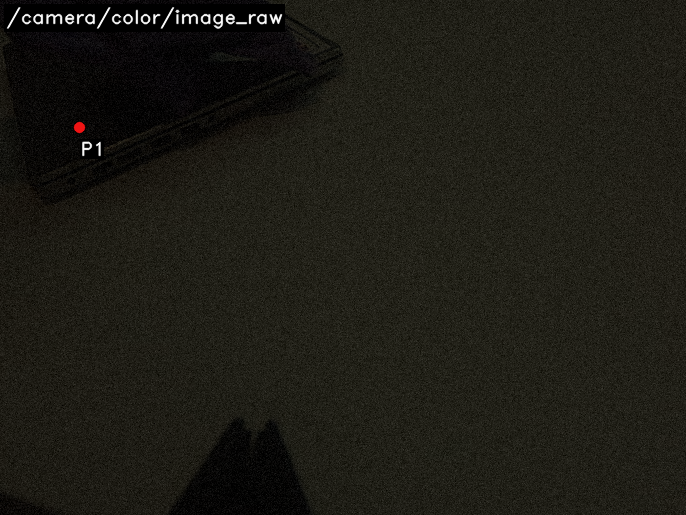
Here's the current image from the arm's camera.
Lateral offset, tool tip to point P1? Left: 16.6 cm
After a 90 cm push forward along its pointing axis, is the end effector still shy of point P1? No
